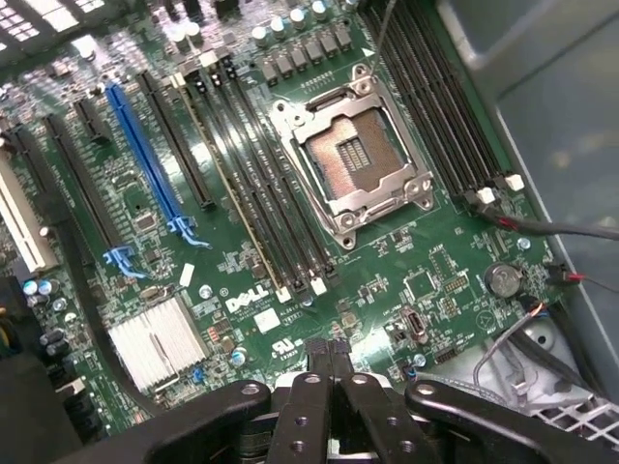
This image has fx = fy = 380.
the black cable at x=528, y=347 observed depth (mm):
255
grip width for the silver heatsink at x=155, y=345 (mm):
43
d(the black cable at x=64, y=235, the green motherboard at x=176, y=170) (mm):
73
